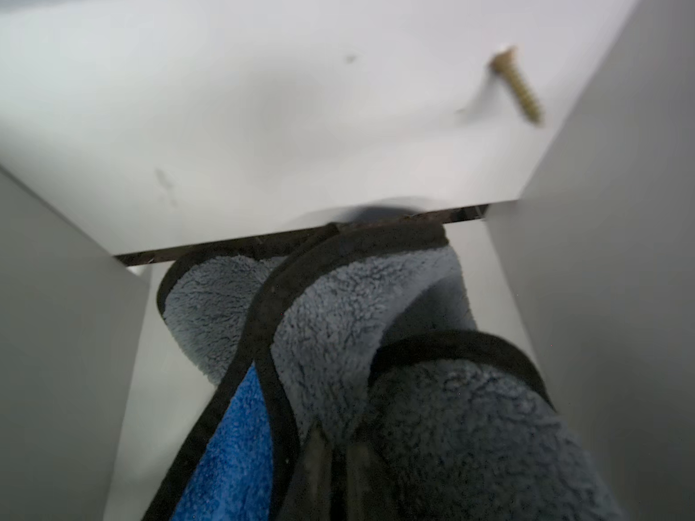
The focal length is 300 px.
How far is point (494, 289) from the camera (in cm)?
14.0
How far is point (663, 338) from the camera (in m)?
0.078
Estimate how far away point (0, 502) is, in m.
0.085
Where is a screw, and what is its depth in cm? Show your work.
Pixel: (504, 66)
Edges: (501, 52), (530, 121)
Apparent span = √((530 − 501)² + (121 − 52)²) = 75 px
Real span ≈ 1.9 cm
Distance = focal length × real span ÷ apparent span = 300 × 1.9 ÷ 75 = 7.6 cm
